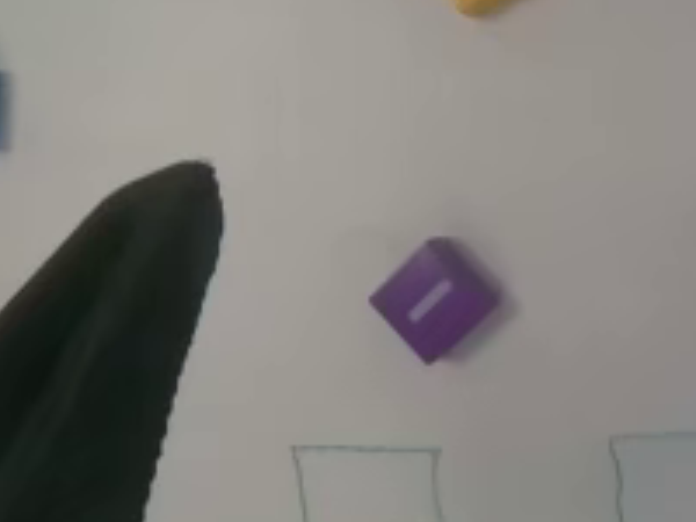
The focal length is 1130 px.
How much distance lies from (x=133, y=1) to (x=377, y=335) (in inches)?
5.71

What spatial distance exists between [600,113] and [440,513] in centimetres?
14.4

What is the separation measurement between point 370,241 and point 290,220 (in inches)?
1.17

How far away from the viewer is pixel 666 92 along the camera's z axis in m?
0.348

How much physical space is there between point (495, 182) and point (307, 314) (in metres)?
0.080

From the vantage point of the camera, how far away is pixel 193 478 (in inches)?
16.38

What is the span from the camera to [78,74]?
1.386 feet

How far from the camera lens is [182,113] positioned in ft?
1.341

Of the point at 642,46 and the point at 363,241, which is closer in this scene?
the point at 642,46

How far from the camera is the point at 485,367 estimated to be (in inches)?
14.76

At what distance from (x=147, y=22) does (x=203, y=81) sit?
0.030 meters

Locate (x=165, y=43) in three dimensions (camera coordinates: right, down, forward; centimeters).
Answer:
(-6.1, -7.6, 40.9)

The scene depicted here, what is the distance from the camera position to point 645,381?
0.356 metres

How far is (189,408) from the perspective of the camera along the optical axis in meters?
0.414

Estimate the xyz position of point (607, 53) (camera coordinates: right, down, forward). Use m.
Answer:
(0.083, -0.066, 0.354)

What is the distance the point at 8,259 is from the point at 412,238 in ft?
0.506

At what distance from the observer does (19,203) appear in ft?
1.425

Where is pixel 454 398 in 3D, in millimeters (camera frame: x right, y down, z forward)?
(37, 46, 379)

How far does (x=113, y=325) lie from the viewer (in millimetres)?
107
